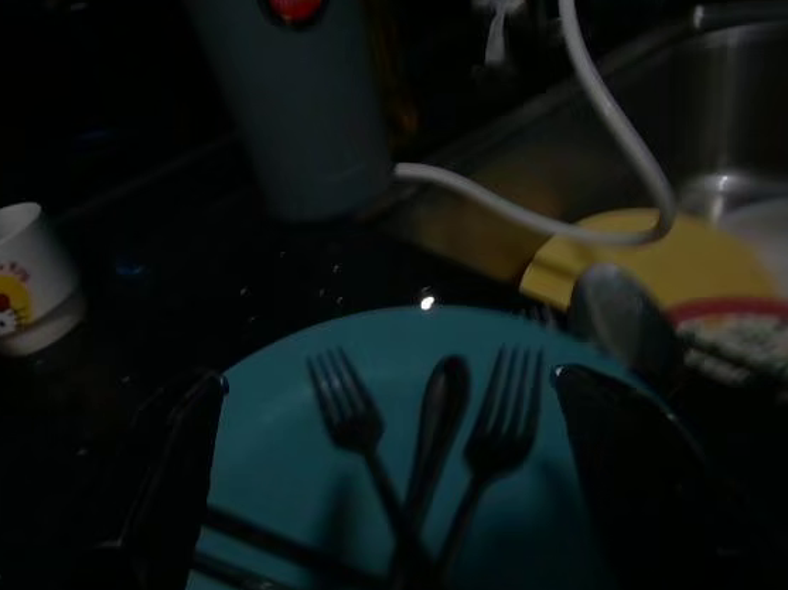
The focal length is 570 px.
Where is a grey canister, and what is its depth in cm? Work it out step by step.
Position in the image: (293, 62)
Opposite edges: (220, 82), (370, 49)
Span in pixels = sqrt((370 - 220)^2 + (82 - 49)^2) = 154 px
True span ≈ 10.7 cm
Depth = focal length * true span / span in pixels = 570 * 10.7 / 154 = 39.6 cm
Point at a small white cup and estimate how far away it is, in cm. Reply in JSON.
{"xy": [4, 282], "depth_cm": 35.9}
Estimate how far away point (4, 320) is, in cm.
36.9
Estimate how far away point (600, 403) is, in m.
0.092
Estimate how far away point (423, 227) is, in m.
0.506
